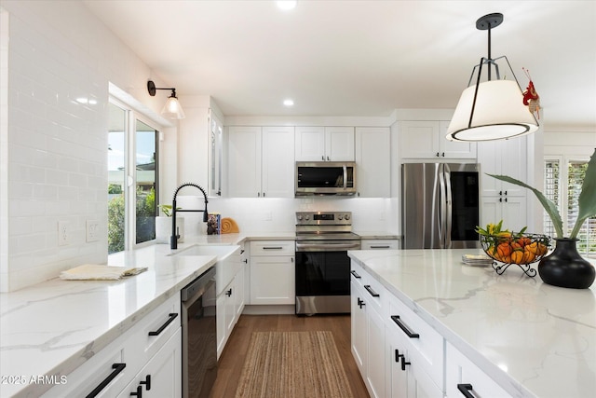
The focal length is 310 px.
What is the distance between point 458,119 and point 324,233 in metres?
2.38

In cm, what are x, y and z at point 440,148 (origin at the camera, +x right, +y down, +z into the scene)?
(170, -60, 369)

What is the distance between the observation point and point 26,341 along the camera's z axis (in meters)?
0.77

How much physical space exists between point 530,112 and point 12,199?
7.70 feet

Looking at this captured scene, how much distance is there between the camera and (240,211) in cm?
417

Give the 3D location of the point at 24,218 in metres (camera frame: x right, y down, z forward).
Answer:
(-1.16, 0.08, 1.31)

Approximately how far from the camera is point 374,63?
2.50 m

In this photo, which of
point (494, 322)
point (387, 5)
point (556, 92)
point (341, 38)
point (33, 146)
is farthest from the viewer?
point (556, 92)

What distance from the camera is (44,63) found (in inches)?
55.8

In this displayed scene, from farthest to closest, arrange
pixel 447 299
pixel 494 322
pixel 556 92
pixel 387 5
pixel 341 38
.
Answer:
pixel 556 92, pixel 341 38, pixel 387 5, pixel 447 299, pixel 494 322

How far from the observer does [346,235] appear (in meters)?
3.66

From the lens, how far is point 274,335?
3.03 metres

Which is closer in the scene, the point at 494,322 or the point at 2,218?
the point at 494,322

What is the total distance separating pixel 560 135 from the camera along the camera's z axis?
4.57 m

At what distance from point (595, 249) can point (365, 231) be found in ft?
11.7

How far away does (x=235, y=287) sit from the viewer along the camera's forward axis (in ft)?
9.69

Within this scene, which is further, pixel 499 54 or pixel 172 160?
pixel 172 160

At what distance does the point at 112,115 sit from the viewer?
7.62 feet

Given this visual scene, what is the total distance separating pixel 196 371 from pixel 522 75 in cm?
338

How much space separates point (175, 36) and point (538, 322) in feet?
7.85

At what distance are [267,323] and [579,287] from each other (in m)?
2.74

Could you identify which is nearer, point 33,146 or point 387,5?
point 33,146

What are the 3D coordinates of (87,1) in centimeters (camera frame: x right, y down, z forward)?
(-115, -107, 168)
